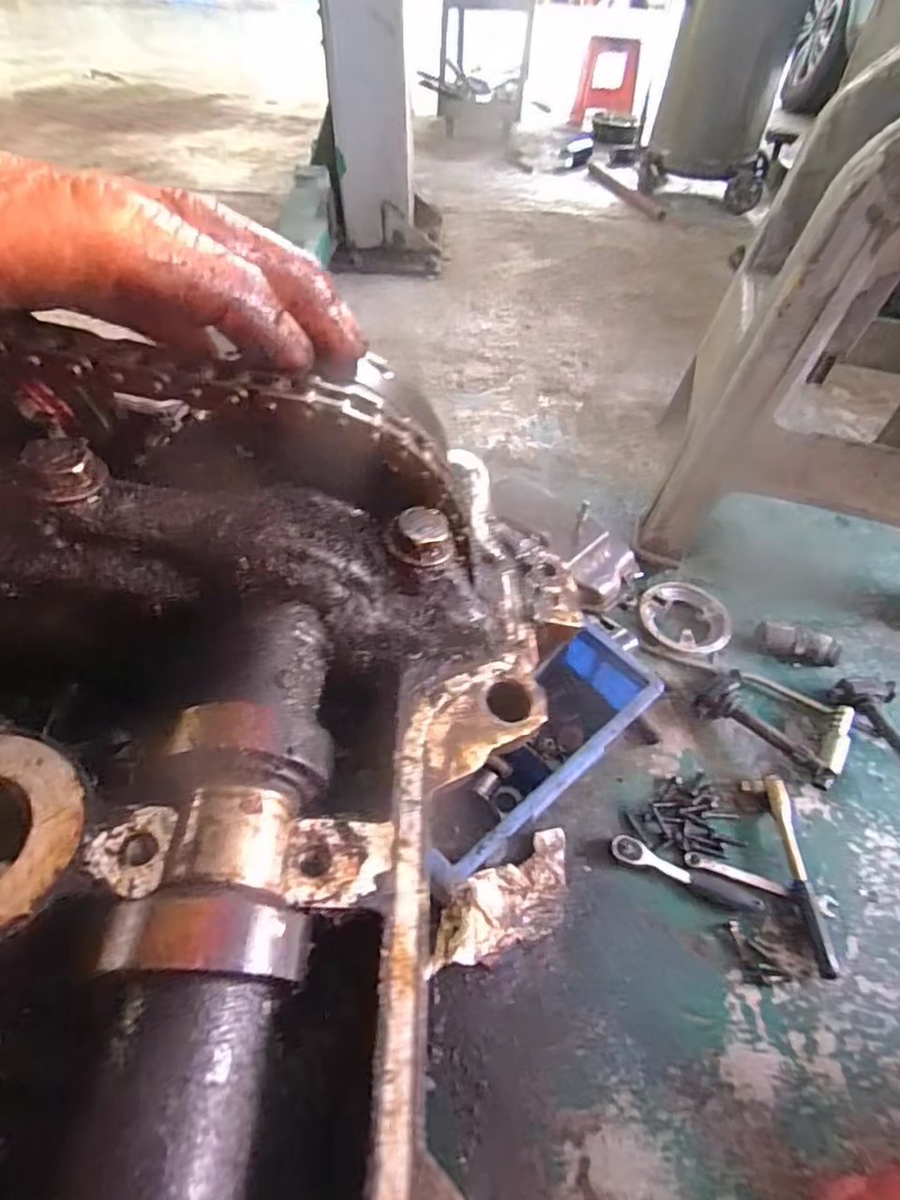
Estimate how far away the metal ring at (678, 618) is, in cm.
81.6
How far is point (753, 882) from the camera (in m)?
0.604
